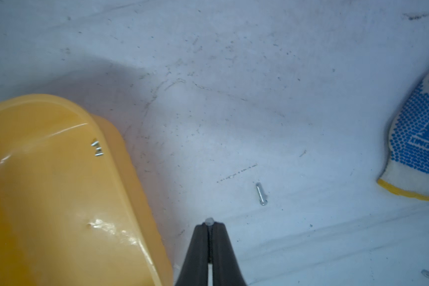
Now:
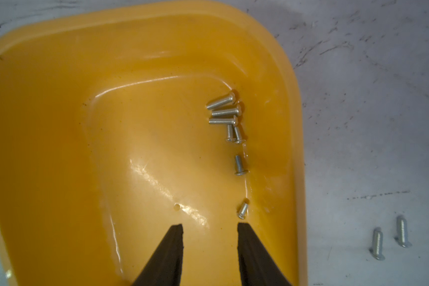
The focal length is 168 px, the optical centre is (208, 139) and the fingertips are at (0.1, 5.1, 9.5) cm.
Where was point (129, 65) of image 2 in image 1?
[22, 132]
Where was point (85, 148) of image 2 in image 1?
out of view
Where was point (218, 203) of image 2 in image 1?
[121, 213]
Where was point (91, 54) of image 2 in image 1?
out of view
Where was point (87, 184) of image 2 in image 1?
[4, 228]
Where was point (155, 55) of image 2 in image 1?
[36, 122]
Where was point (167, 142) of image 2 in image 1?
[68, 179]
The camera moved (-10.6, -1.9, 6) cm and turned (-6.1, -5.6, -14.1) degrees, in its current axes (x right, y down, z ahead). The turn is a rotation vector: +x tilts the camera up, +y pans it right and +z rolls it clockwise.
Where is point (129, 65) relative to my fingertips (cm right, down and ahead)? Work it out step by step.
Match in image 1: (22, 132)
Lens distortion: small
Corrected for the turn = (22, 132) rotated by (6.1, 5.6, 14.1) degrees = (60, 75)
Parallax in x = 60 − 129 = -69 px
Pixels from centre = 60 − 208 = -148 px
Depth = (focal length × move right − pixels from centre × move ahead) ÷ parallax = (168 × (-10.6) − (-148) × 6) ÷ (-69) = (-1780.8 − (-888)) ÷ (-69) = -892.8 ÷ (-69) = 12.9 cm
Right of the camera ≈ -6.0 cm
Down from the camera ≈ -5.3 cm
From the fingertips = (right, down, depth) − fingertips = (-6.0, -5.3, 12.9) − (0.1, 5.1, 9.5) = (-6.1, -10.4, 3.4) cm
Would closing now pinch that exact spot? no
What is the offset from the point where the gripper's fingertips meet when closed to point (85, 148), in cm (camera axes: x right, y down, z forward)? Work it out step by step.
Match in image 1: out of view, so can't triangulate
Depth ≈ 14.0 cm
Right of the camera = (x − centre x) × depth ÷ focal length = (85 − 208) × 14.0 ÷ 168 = -10.2 cm
Down from the camera = (y − centre y) × depth ÷ focal length = (148 − 139) × 14.0 ÷ 168 = 0.8 cm
From the fingertips = (right, down, depth) − fingertips = (-10.2, 0.8, 14.0) − (0.1, 5.1, 9.5) = (-10.3, -4.3, 4.5) cm
Would closing now pinch that exact spot? no
